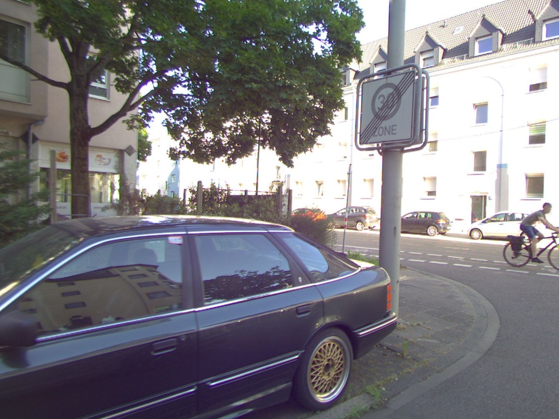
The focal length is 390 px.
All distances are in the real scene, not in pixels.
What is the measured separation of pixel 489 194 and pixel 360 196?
31.3ft

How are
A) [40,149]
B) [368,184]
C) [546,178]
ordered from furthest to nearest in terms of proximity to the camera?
[368,184] > [546,178] > [40,149]

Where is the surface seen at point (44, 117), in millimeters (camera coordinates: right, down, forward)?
(-7331, -2782, 12552)

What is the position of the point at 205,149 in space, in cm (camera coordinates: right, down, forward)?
(-198, -157, 1064)

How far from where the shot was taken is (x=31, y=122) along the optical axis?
481 inches

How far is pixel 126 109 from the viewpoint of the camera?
27.7ft

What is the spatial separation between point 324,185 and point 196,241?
31523mm

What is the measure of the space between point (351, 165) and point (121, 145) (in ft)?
27.4

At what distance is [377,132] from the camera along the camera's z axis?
5.01 m

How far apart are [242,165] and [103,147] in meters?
29.4

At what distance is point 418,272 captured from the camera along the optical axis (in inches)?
363

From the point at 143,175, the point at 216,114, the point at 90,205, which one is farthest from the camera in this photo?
the point at 143,175

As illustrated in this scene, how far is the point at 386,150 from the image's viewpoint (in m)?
29.2

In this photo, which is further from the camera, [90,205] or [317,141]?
[317,141]

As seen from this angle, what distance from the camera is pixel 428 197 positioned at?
26.8 m

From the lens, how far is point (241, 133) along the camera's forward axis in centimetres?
1107

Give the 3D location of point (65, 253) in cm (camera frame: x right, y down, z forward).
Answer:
(-112, 22, 211)

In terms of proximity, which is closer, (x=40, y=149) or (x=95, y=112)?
(x=40, y=149)

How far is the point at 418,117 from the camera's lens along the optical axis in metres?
4.90

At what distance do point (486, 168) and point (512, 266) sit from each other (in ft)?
54.7

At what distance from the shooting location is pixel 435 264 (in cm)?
1039

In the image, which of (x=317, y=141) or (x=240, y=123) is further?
(x=240, y=123)

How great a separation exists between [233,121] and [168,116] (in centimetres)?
194
